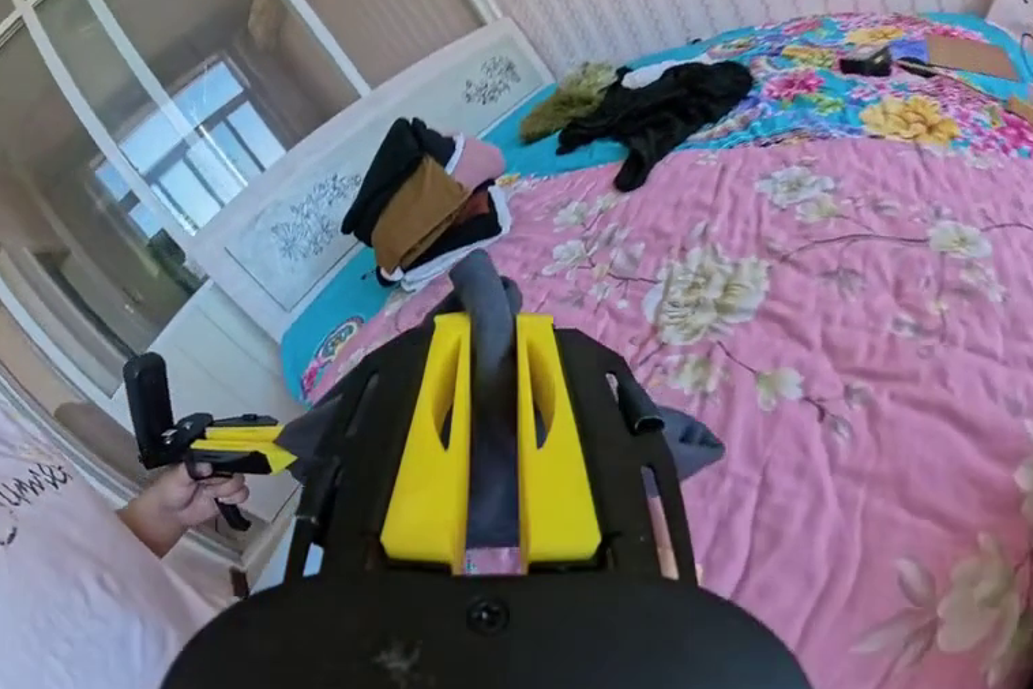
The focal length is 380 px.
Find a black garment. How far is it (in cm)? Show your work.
Location: (404, 145)
Edge pixels: (363, 242), (428, 128)
Size in the image = √((428 - 363)² + (242 - 128)²) = 131 px
True size ≈ 27.8 cm
Distance = focal length · true size / size in the image = 380 · 27.8 / 131 = 80.6 cm
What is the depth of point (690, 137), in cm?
70.6
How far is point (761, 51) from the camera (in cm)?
81.6
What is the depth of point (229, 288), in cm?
110.6
